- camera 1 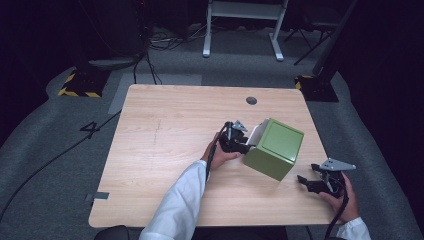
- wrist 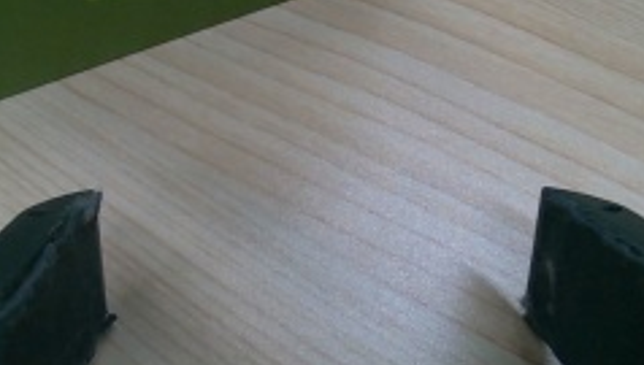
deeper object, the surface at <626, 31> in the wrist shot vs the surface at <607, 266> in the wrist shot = the surface at <626, 31> in the wrist shot
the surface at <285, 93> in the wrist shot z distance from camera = 173 mm
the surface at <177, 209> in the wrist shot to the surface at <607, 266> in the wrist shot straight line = 100 mm
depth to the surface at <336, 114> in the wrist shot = 171 mm
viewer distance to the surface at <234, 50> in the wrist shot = 180 mm
